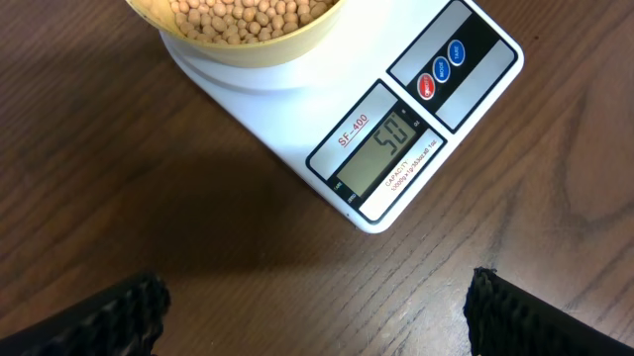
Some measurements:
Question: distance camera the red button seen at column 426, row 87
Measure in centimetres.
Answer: 18.8 cm

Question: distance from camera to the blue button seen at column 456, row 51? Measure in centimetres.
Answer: 19.2 cm

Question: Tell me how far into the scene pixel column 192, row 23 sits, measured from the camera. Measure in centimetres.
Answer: 16.4 cm

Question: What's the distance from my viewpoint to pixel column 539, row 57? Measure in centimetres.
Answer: 20.5 cm

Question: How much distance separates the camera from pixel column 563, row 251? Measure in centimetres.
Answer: 18.7 cm

